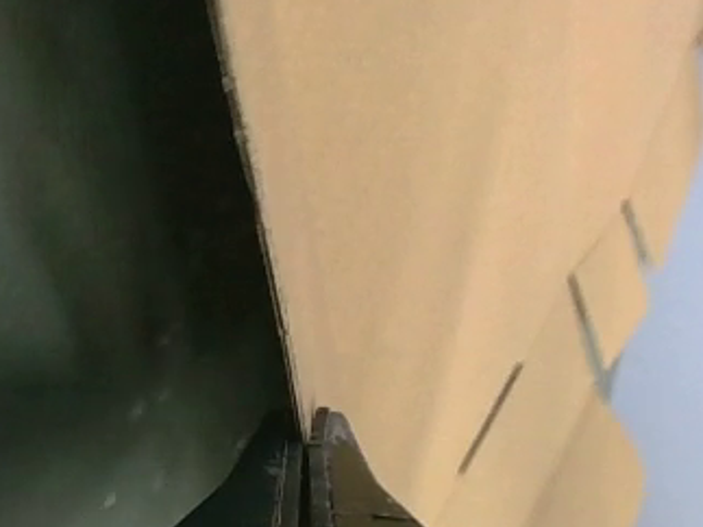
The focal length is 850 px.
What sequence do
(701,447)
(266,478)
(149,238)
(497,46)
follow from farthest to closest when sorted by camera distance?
(701,447) > (497,46) > (149,238) > (266,478)

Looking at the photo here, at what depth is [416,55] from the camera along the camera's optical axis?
0.680ft

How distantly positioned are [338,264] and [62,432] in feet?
0.270

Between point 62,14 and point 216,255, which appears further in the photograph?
point 216,255

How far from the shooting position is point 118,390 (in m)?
0.133

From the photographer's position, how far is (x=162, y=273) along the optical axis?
13.8 centimetres

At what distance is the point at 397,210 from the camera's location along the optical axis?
21.3 centimetres

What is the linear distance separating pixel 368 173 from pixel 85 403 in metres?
0.092

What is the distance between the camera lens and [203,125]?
0.141 m

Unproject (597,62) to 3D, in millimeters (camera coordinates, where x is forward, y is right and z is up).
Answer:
(345, 96, 78)

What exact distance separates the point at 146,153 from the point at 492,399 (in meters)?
0.205

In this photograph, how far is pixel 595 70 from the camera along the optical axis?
34.4 centimetres

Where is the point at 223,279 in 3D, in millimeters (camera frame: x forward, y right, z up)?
(154, -23, -3)

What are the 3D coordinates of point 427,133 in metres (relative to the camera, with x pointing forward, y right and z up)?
(0.221, 0.019, 0.033)

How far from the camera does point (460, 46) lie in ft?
0.749

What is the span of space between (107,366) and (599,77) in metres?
0.276

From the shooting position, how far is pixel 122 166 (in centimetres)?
12.6

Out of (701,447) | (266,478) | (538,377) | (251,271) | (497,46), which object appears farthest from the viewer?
(701,447)

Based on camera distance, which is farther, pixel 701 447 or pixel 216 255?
pixel 701 447

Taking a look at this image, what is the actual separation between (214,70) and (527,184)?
176mm

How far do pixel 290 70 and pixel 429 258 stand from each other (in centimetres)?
8.9

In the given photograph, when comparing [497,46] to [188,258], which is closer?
[188,258]

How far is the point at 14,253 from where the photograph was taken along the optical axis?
11.1 cm
